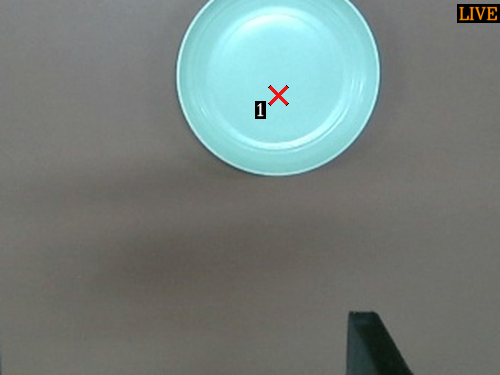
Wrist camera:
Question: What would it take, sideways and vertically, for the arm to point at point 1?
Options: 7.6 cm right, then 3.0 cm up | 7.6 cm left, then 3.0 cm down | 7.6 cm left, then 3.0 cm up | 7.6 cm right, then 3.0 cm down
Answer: 7.6 cm right, then 3.0 cm up

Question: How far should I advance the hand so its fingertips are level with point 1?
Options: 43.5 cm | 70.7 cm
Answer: 43.5 cm

